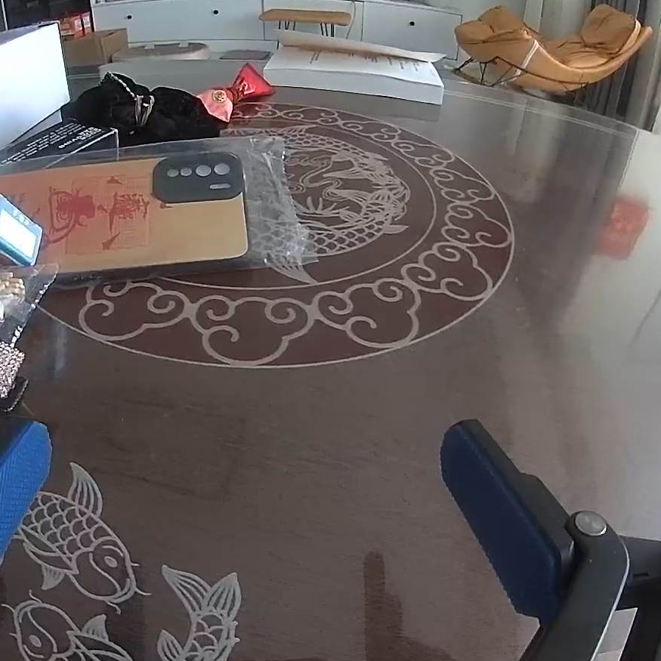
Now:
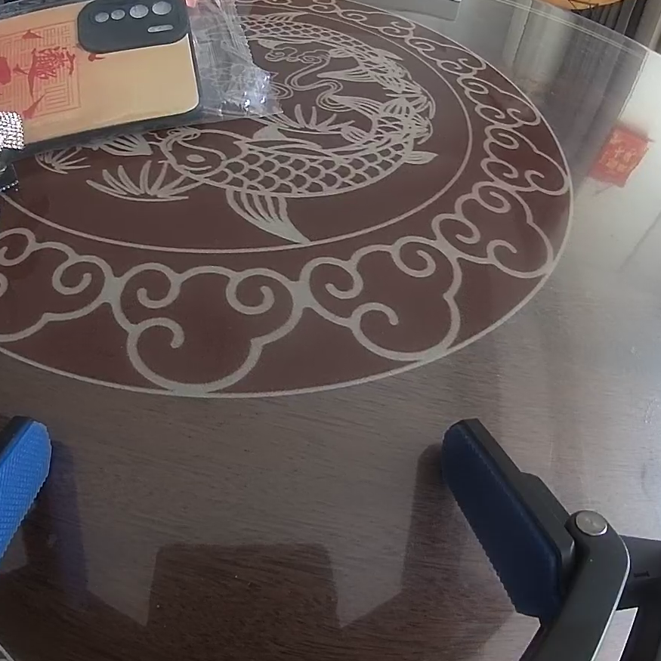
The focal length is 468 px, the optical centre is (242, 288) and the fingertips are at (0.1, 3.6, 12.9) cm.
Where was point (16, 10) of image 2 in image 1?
[102, 156]
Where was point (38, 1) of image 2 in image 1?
[119, 148]
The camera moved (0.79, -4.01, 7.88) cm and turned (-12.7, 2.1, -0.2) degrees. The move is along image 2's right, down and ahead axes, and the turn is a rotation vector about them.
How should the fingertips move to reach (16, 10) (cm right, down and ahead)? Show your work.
Same point in image 1: (102, 156)
Lens distortion: too large to triangulate
Depth by eye ~ 18.6 cm
Right of the camera ~ -11.4 cm
Down from the camera ~ -14.1 cm
Offset = (right, down, depth) - fingertips = (-11.4, -14.1, 18.6) - (0.1, 3.6, 12.9) = (-11.5, -17.7, 5.7) cm
Between the fingers? no
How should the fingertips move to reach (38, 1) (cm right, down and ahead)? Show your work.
Same point in image 1: (119, 148)
Lens distortion: too large to triangulate
Depth by eye ~ 19.1 cm
Right of the camera ~ -10.5 cm
Down from the camera ~ -14.8 cm
Offset = (right, down, depth) - fingertips = (-10.5, -14.8, 19.1) - (0.1, 3.6, 12.9) = (-10.6, -18.4, 6.2) cm
Between the fingers? no
